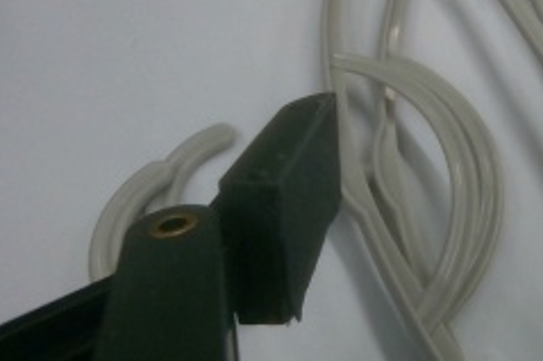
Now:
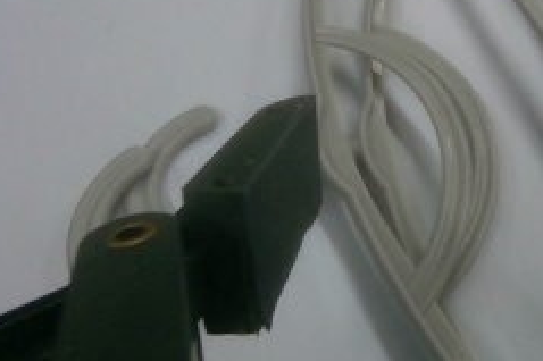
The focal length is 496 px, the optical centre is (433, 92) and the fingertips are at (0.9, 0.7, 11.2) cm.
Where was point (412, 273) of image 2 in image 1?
[420, 295]
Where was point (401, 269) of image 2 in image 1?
[410, 290]
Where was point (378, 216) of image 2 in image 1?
[389, 239]
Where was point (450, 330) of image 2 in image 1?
[455, 349]
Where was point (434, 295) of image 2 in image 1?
[440, 317]
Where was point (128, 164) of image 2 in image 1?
[149, 178]
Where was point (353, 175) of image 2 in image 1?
[366, 198]
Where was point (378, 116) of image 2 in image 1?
[389, 142]
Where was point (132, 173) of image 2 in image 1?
[153, 187]
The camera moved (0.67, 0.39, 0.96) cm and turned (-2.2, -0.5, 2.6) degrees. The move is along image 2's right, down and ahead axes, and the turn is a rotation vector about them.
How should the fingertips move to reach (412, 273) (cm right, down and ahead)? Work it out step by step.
Same point in image 1: (420, 295)
Lens distortion: small
Corrected for the turn = (420, 295) rotated by (2.2, 0.5, -2.6) degrees = (433, 273)
Disparity in x = 433 - 412 = 21 px
Pixels from centre = 433 - 433 = 0 px
Depth = (focal length * move right - pixels from centre * move ahead) / disparity = (496 * 0.67 - 0 * 0.96) / 21 = (332.32 - 0) / 21 = 332.32 / 21 = 15.8 cm
Right of the camera = (x - centre x) * depth / focal length = (412 - 433) * 15.8 / 496 = -0.7 cm
Down from the camera = (y - centre y) * depth / focal length = (273 - 92) * 15.8 / 496 = 5.8 cm
Offset = (right, down, depth) - fingertips = (-0.7, 5.8, 15.8) - (0.9, 0.7, 11.2) = (-1.6, 5.1, 4.6) cm
Would the fingertips close on that exact spot? no
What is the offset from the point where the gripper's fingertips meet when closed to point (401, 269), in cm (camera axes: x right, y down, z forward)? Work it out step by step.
Same point in image 1: (410, 290)
Lens distortion: small
Corrected for the turn = (410, 290) rotated by (2.2, 0.5, -2.6) degrees = (423, 269)
Disparity in x = 423 - 401 = 22 px
Pixels from centre = 423 - 433 = -10 px
Depth = (focal length * move right - pixels from centre * move ahead) / disparity = (496 * 0.67 - (-10) * 0.96) / 22 = (332.32 - (-9.6)) / 22 = 341.92 / 22 = 15.5 cm
Right of the camera = (x - centre x) * depth / focal length = (401 - 433) * 15.5 / 496 = -1.0 cm
Down from the camera = (y - centre y) * depth / focal length = (269 - 92) * 15.5 / 496 = 5.5 cm
Offset = (right, down, depth) - fingertips = (-1.0, 5.5, 15.5) - (0.9, 0.7, 11.2) = (-1.9, 4.8, 4.3) cm
Would the fingertips close on that exact spot? no
